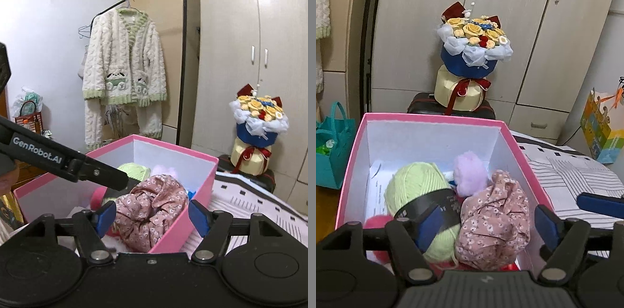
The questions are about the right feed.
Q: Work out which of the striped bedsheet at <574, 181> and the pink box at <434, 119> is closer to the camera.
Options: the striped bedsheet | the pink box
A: the pink box
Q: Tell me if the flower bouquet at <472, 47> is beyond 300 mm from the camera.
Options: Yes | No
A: Yes
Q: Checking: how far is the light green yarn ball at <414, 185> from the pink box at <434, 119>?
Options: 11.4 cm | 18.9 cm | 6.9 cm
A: 11.4 cm
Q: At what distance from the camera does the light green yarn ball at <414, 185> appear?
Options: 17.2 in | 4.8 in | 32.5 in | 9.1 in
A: 9.1 in
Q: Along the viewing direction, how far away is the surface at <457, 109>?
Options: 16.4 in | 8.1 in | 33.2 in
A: 33.2 in
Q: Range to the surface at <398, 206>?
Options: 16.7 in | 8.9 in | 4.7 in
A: 8.9 in
